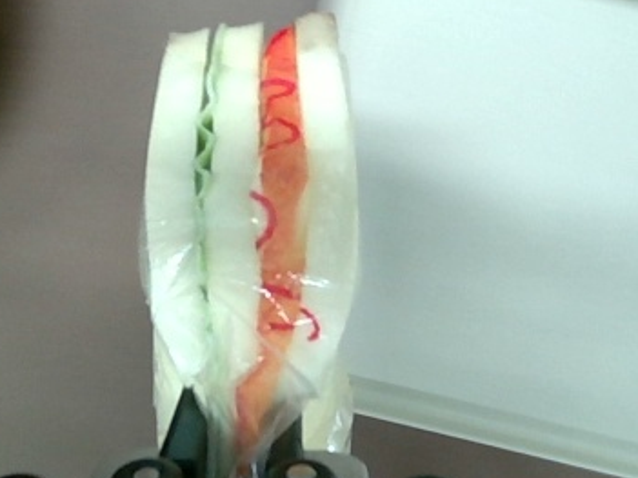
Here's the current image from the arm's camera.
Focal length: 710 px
Locate the wrapped triangular white-bread sandwich and estimate the distance from the camera (meters). Answer: 251,239, 0.152 metres
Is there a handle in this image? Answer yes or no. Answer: no
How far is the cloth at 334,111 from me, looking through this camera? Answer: can't see any cloth
